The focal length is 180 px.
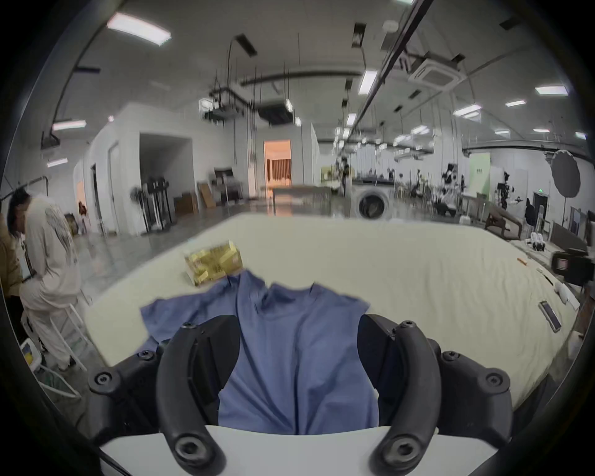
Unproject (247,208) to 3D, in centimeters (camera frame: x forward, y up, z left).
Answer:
(488.0, 86.4, 146.9)

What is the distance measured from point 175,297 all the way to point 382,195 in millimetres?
2322

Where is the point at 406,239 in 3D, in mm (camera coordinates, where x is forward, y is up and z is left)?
(747, -5, -523)

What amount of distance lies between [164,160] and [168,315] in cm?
656.9

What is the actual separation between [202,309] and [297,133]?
7423mm

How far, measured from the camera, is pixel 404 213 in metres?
4.044

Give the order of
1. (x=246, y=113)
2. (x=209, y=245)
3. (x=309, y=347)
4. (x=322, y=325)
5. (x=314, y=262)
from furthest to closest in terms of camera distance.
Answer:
1. (x=246, y=113)
2. (x=209, y=245)
3. (x=314, y=262)
4. (x=322, y=325)
5. (x=309, y=347)

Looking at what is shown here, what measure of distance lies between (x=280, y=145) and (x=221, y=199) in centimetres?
327.6

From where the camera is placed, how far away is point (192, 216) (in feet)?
13.816

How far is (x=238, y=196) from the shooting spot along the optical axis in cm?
609.4

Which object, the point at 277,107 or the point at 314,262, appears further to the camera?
the point at 277,107

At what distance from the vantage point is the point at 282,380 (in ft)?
0.665

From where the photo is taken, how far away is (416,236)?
0.777 metres

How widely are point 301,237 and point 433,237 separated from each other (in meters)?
0.701

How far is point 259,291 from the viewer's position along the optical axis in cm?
38.6

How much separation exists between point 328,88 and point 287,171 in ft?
15.221

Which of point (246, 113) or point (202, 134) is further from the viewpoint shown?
point (246, 113)

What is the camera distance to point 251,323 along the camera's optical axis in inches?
11.63

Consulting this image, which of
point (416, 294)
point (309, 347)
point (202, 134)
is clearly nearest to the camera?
point (309, 347)

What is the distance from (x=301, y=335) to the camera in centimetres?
27.2

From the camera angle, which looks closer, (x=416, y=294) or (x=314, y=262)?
(x=416, y=294)

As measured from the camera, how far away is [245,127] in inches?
226.92

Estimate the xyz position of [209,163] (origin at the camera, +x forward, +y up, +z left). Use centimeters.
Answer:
(518.3, 258.2, 303.4)
